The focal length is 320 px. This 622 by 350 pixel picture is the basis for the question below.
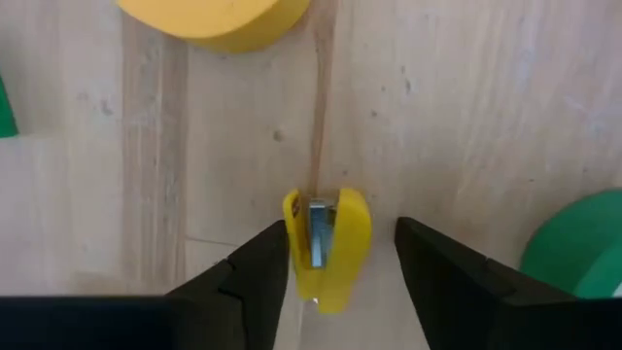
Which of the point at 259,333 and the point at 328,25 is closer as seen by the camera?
the point at 259,333

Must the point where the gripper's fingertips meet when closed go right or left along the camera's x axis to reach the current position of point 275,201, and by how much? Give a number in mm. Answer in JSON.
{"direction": "left", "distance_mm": 23}

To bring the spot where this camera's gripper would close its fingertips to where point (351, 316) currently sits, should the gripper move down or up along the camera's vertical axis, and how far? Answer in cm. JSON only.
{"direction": "down", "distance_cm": 3.3}

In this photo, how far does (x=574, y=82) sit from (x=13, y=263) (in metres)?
0.21

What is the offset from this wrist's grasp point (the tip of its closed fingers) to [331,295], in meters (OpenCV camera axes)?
(-0.004, 0.018, -0.014)

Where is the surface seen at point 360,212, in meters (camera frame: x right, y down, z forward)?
(0.013, 0.010, 0.088)

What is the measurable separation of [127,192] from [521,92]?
5.34 inches

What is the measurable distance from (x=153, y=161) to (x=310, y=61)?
6.5 cm

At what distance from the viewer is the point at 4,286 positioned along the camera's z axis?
13.0 centimetres

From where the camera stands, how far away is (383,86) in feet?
0.32

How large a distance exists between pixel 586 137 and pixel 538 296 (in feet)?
0.21

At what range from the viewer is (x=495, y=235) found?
0.10 meters

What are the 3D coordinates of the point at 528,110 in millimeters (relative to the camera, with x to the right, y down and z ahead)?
(66, -20, 94)

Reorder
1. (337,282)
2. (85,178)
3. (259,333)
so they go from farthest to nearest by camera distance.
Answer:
(85,178) → (337,282) → (259,333)

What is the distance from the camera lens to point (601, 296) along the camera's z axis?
3.17 inches

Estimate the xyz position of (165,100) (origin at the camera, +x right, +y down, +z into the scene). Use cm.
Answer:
(-4.9, -2.6, 10.6)

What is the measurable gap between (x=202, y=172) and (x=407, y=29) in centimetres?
8.1

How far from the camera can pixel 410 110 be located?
98 mm

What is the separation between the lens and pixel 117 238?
119mm

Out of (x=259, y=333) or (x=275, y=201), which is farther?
(x=275, y=201)

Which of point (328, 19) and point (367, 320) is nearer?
point (328, 19)

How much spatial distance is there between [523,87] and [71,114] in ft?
0.49

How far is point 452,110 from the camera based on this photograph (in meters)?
0.10

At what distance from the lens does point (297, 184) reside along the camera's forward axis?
0.11m

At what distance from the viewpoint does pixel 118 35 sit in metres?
0.10

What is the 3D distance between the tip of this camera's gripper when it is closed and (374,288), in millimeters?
25

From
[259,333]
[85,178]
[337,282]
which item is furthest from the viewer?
[85,178]
